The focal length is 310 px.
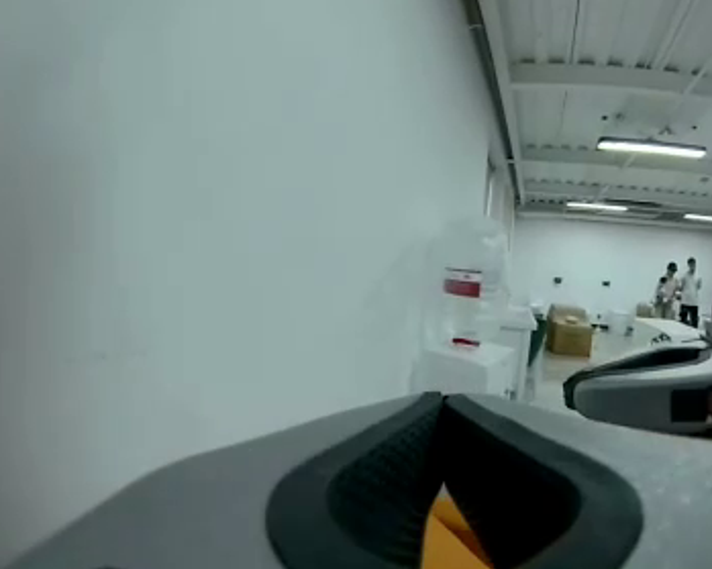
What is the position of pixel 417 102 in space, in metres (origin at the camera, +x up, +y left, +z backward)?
(0.717, -0.212, -1.065)

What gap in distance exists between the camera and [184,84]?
0.404 meters

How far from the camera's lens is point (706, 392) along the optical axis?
0.076 metres

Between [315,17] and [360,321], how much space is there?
812 millimetres

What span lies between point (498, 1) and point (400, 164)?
5.152 ft

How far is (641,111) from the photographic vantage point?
184.0 cm

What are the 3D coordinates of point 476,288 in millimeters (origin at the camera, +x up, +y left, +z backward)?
(-23, -452, -1105)

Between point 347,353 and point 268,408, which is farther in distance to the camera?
point 347,353

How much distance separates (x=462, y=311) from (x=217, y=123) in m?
1.025

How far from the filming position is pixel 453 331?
1.200m

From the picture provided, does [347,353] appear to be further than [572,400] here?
Yes

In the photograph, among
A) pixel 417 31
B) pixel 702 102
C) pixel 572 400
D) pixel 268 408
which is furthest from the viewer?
pixel 702 102

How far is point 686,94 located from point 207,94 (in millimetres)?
3048

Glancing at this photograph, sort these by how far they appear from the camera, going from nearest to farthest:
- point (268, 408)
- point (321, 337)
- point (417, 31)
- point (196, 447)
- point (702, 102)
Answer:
point (196, 447) < point (268, 408) < point (321, 337) < point (417, 31) < point (702, 102)

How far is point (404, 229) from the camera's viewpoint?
113.9 cm

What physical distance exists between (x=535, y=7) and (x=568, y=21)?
27.2 centimetres

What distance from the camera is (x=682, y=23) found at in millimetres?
775

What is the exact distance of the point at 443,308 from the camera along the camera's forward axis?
1.236 m

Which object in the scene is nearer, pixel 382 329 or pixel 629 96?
pixel 382 329

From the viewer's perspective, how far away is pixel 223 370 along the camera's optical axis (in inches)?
21.99

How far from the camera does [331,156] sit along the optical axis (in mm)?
722

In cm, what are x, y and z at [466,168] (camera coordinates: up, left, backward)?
(77.4, -70.6, -183.2)

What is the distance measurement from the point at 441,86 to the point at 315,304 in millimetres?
1232
